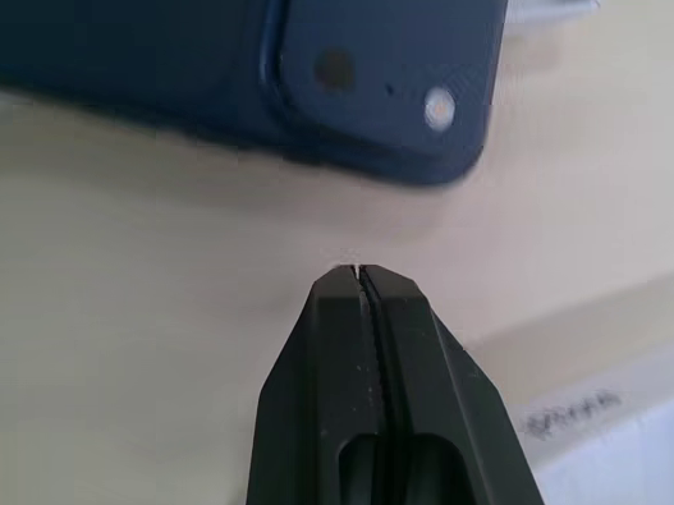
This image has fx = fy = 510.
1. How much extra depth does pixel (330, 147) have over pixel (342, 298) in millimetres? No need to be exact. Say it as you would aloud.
Twenty-three millimetres.
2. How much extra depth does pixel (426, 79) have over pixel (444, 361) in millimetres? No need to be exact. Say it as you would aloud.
Thirty-six millimetres.
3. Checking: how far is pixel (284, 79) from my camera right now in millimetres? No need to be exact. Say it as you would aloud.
Ninety-three millimetres.
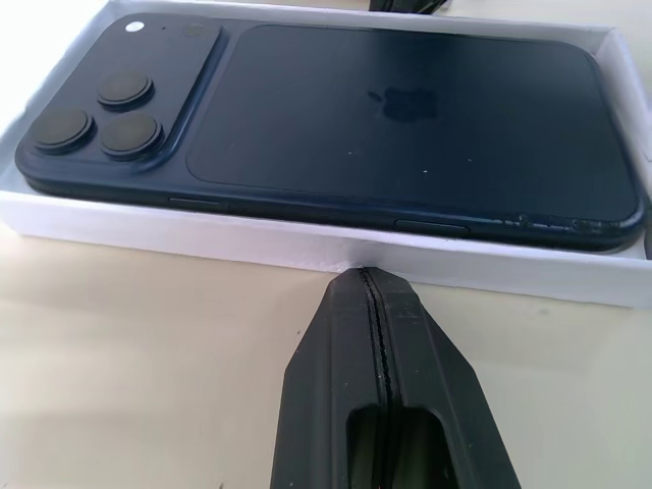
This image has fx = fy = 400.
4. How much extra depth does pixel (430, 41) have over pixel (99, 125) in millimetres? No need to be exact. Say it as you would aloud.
Twenty-one millimetres.
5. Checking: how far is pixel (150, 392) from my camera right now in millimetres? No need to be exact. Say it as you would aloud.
Ninety-two millimetres.
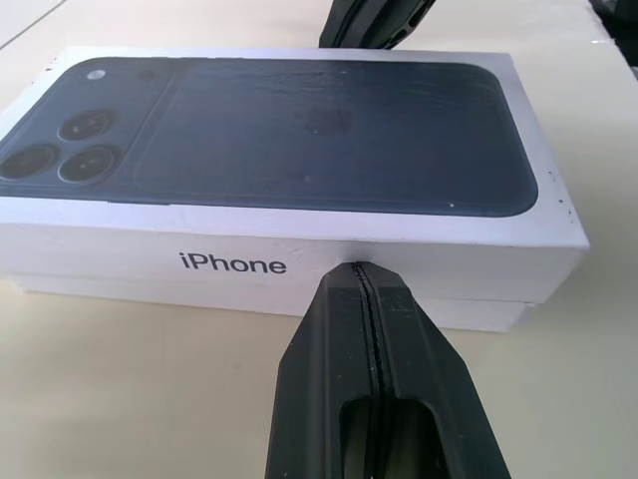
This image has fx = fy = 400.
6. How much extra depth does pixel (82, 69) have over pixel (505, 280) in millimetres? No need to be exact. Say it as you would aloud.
Forty-five millimetres.
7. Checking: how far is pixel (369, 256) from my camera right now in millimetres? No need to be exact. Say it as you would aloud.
Ninety-seven millimetres.
